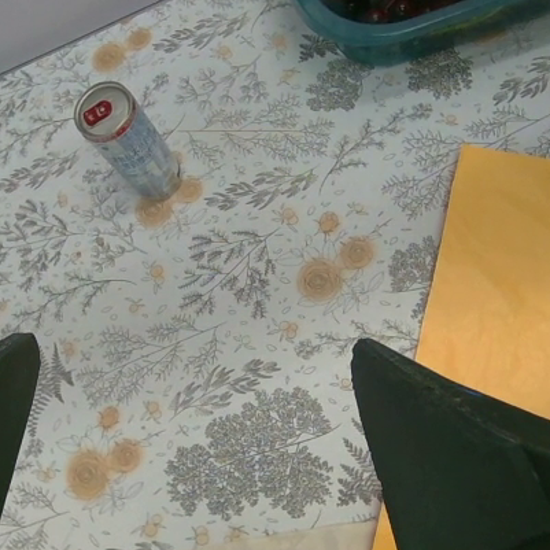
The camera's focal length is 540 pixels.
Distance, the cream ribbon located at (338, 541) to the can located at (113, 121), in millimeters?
Around 382 mm, point to point.
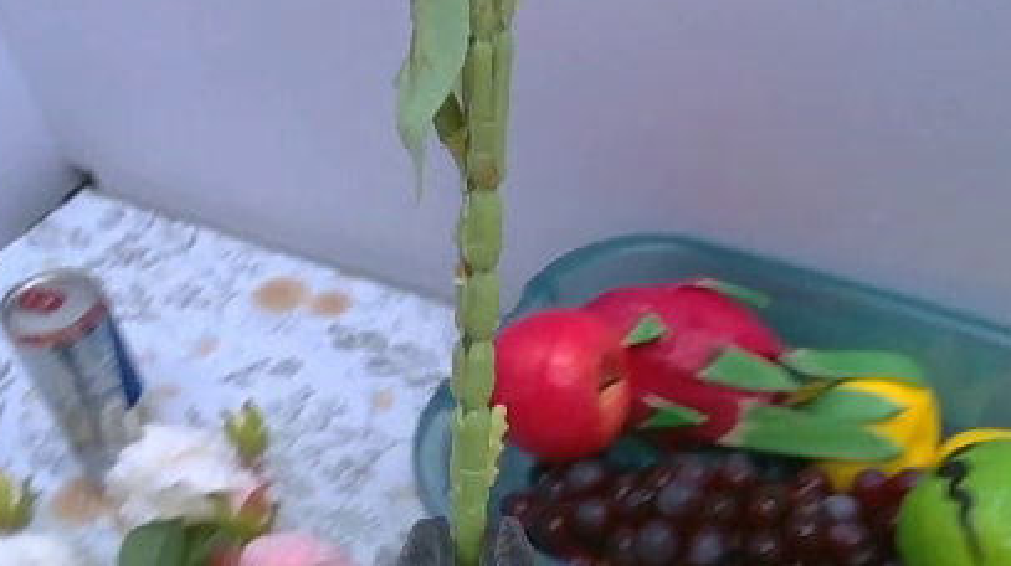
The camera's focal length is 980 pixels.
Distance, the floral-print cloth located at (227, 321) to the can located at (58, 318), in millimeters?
Around 201 mm, point to point.
